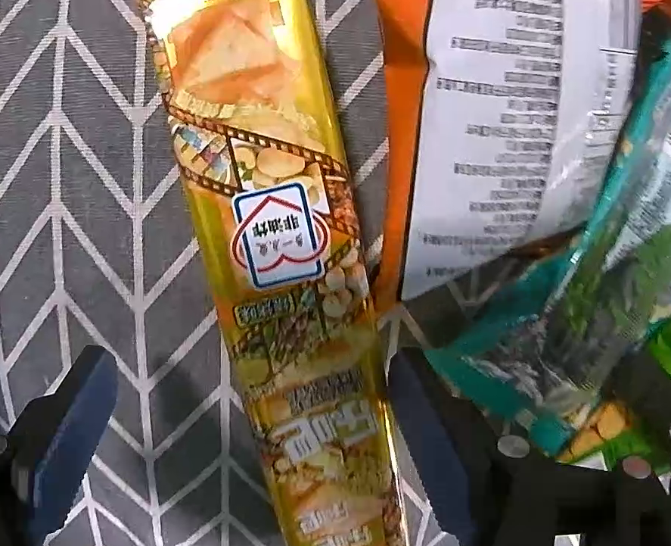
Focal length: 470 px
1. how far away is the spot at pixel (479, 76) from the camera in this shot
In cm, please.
Approx. 8.5 cm
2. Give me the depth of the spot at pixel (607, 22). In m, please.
Approx. 0.079 m
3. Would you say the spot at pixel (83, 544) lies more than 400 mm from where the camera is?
No
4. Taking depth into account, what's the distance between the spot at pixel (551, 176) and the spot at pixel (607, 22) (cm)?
Approx. 3.9 cm
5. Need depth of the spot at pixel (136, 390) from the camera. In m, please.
Approx. 0.142 m
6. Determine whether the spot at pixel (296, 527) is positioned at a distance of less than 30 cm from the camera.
Yes
